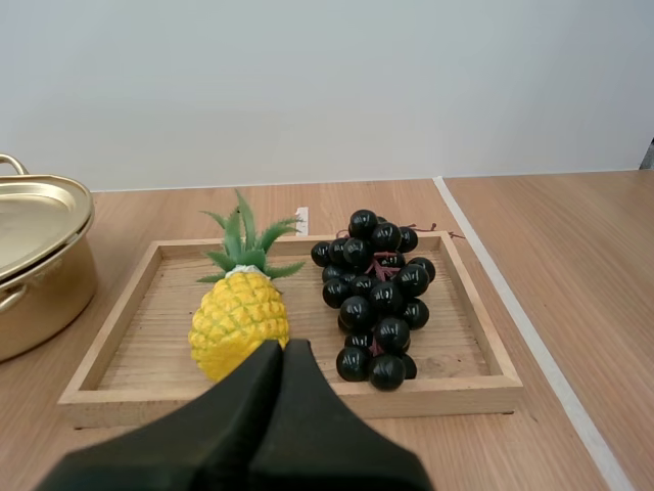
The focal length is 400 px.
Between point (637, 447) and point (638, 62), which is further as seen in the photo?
point (638, 62)

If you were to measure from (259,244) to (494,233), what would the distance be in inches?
9.21

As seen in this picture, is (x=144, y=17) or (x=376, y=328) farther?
(x=144, y=17)

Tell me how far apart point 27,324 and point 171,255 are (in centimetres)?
11.4

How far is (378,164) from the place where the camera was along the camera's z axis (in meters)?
0.47

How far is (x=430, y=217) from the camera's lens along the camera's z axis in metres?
0.41

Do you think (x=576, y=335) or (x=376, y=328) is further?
(x=576, y=335)

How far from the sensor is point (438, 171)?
1.568ft

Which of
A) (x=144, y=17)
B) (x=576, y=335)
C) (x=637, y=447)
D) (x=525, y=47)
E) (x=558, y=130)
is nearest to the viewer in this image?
(x=637, y=447)

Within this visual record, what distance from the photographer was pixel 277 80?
16.13 inches

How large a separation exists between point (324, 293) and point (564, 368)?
6.49 inches

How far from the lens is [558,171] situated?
19.08 inches

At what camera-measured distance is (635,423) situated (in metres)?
0.22

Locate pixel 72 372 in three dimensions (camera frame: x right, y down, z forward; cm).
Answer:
(-17.4, 8.3, 26.3)

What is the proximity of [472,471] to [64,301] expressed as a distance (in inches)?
11.30

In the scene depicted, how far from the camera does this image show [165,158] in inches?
17.91

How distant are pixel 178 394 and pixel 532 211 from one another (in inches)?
14.82

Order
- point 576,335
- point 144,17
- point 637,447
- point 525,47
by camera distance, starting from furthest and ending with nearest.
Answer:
point 525,47, point 144,17, point 576,335, point 637,447

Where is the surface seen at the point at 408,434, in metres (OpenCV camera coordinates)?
(0.043, 0.105, 0.223)

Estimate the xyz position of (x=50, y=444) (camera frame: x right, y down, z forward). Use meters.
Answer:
(-0.161, 0.111, 0.224)

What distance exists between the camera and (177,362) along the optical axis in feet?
0.85

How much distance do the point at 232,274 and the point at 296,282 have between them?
0.08 m

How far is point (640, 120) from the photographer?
44.9 cm
